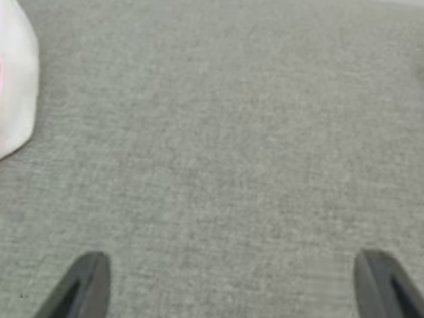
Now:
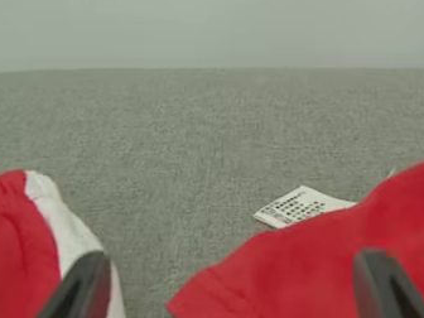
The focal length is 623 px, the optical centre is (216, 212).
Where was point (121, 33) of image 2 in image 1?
out of view
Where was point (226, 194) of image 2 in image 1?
[126, 21]
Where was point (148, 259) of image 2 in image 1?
[59, 46]
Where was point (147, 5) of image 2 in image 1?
out of view
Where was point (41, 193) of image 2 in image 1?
out of view
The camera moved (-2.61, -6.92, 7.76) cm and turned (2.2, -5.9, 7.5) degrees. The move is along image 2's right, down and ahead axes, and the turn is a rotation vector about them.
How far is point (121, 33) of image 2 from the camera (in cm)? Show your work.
Match in image 1: out of view, so can't triangulate
Depth by eye ≈ 48.3 cm
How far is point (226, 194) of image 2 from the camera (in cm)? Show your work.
Match in image 1: (126, 21)
Lens distortion: small
Without the rotation = (126, 21) rotated by (-2.2, 5.9, -7.5) degrees = (169, 58)
Disparity in y = 58 − 194 = -136 px
Pixels from centre = 58 − 212 = -154 px
Depth = (focal length × move down − pixels from centre × move ahead) ÷ disparity = (623 × (-6.92) − (-154) × 7.76) ÷ (-136) = (-4311.16 − (-1195.04)) ÷ (-136) = -3116.12 ÷ (-136) = 22.9 cm
